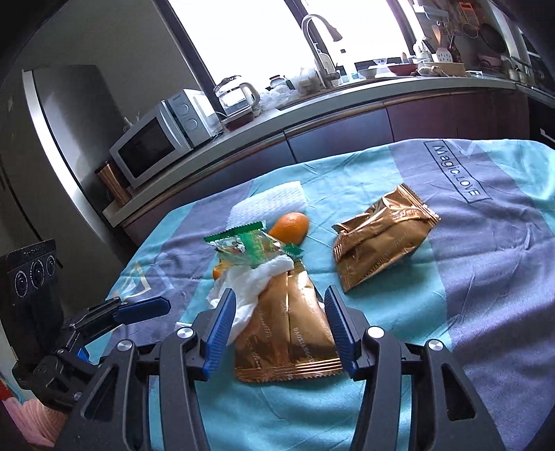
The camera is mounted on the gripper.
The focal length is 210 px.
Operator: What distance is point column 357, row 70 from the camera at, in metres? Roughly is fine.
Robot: Roughly 0.82 m.
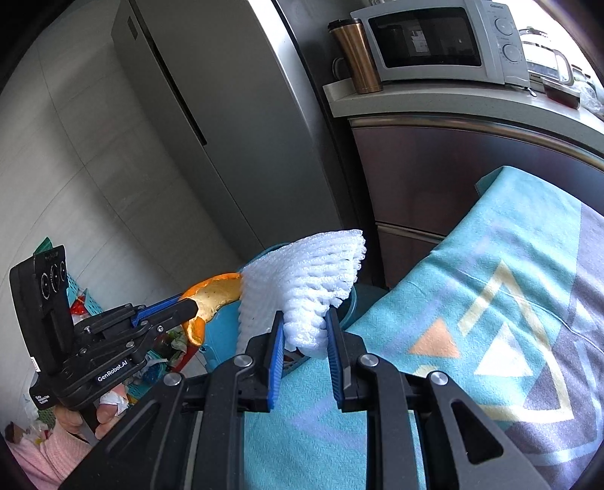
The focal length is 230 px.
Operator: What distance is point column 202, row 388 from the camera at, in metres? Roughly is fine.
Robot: Roughly 0.07 m.
